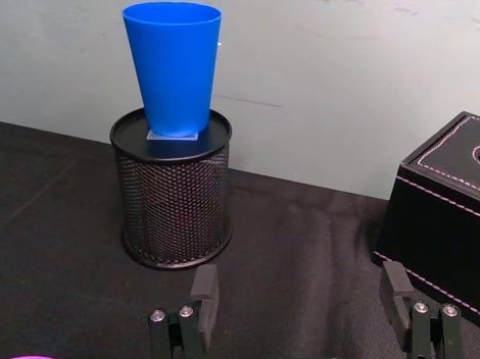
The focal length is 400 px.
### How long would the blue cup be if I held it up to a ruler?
94 millimeters

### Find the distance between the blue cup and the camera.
236 millimeters

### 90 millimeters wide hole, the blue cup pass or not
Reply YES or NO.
YES

